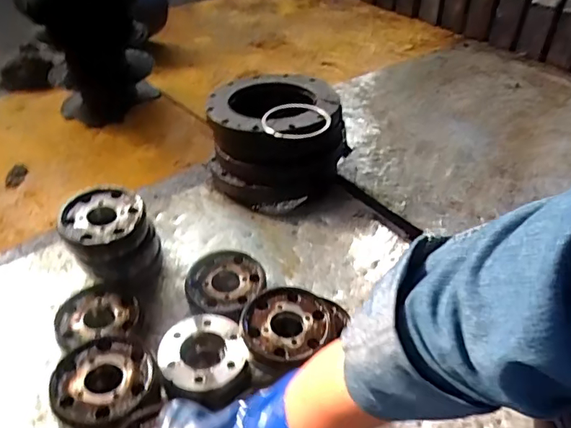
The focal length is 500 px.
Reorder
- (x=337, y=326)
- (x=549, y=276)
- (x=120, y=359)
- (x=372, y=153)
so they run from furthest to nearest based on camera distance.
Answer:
(x=372, y=153) > (x=337, y=326) > (x=120, y=359) > (x=549, y=276)

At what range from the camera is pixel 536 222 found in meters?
0.267

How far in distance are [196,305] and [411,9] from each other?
0.895 metres

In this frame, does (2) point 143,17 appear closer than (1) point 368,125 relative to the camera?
No

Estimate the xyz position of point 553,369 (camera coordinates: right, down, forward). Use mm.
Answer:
(117, 68, 220)

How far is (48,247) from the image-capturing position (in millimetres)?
807

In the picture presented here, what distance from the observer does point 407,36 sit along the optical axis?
119.2 cm

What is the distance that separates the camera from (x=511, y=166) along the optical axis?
3.159 ft

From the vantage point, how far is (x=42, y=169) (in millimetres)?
1053

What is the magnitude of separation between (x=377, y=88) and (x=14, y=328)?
0.808m

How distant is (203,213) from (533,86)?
2.543 feet

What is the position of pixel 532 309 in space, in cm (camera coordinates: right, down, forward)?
(10.9, 4.2, 22.1)

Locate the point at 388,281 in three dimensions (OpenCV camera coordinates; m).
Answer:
(0.065, 0.043, 0.318)

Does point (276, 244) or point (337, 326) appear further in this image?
point (276, 244)

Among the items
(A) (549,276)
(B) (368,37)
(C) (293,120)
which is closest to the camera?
(A) (549,276)

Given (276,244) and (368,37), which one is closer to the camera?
(276,244)

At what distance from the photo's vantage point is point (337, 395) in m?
0.345

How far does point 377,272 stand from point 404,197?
179mm

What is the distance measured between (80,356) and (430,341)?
468 mm

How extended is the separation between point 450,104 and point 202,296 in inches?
27.14

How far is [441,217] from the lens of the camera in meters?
0.865

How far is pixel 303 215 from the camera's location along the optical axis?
88.0cm

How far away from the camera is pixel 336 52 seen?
120.9 cm
